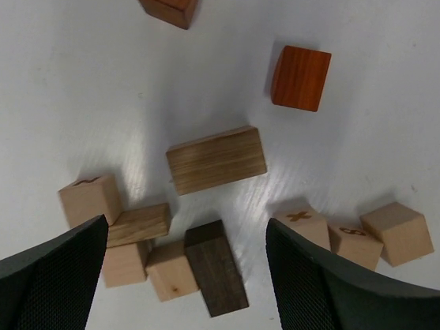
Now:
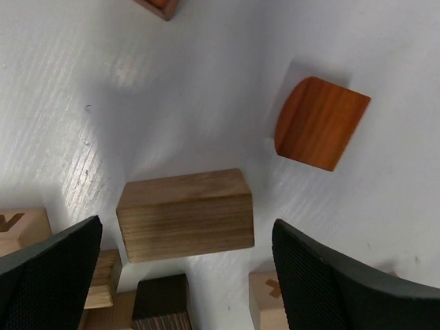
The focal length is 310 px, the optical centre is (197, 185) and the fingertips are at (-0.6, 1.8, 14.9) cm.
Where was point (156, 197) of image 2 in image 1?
[193, 143]
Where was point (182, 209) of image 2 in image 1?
[212, 146]
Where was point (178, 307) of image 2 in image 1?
[219, 234]
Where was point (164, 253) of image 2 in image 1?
[204, 183]
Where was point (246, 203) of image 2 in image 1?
[255, 136]
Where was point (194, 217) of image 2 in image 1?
[221, 151]
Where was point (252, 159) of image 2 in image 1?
[257, 113]
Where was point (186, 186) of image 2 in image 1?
[212, 136]
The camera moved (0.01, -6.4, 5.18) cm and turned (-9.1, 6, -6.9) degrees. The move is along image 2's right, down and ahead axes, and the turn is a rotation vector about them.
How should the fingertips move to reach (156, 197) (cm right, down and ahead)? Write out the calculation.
In image 1: (193, 143)
Lens distortion: small
With the camera's turn undone = (193, 143) rotated by (9.1, -6, 6.9) degrees = (168, 89)
Disparity in y = 89 - 197 = -108 px
Pixels from centre = 89 - 185 = -96 px
Depth = (focal length · move down - pixels from centre · move ahead) / disparity = (310 · (-6.4) - (-96) · 5.18) / (-108) = (-1984 - (-497.28)) / (-108) = -1486.72 / (-108) = 13.8 cm
Right of the camera = (x - centre x) · depth / focal length = (156 - 197) · 13.8 / 310 = -1.8 cm
Down from the camera = (y - centre y) · depth / focal length = (197 - 185) · 13.8 / 310 = 0.5 cm
From the fingertips = (right, down, depth) - fingertips = (-1.8, 0.5, 13.8) - (-0.6, 1.8, 14.9) = (-1.2, -1.3, -1.1) cm
Would closing now pinch that exact spot? maybe
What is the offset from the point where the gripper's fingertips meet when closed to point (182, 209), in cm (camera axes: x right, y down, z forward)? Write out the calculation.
In image 1: (212, 146)
Lens distortion: small
With the camera's turn undone = (212, 146) rotated by (9.1, -6, 6.9) degrees = (187, 95)
Disparity in y = 95 - 209 = -114 px
Pixels from centre = 95 - 185 = -90 px
Depth = (focal length · move down - pixels from centre · move ahead) / disparity = (310 · (-6.4) - (-90) · 5.18) / (-114) = (-1984 - (-466.2)) / (-114) = -1517.8 / (-114) = 13.3 cm
Right of the camera = (x - centre x) · depth / focal length = (182 - 197) · 13.3 / 310 = -0.6 cm
Down from the camera = (y - centre y) · depth / focal length = (209 - 185) · 13.3 / 310 = 1.0 cm
From the fingertips = (right, down, depth) - fingertips = (-0.6, 1.0, 13.3) - (-0.6, 1.8, 14.9) = (0.0, -0.8, -1.6) cm
Would closing now pinch that exact spot? no
